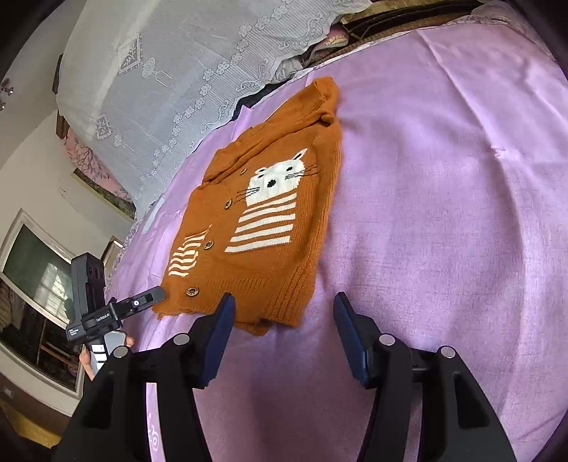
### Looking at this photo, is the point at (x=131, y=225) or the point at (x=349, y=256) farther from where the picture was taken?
It would be the point at (x=131, y=225).

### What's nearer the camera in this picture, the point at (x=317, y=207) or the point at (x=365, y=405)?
The point at (x=365, y=405) is closest.

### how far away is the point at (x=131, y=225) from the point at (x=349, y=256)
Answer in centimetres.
Estimated: 207.0cm.

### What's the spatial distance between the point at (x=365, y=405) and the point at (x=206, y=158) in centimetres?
My estimate is 61.9cm.

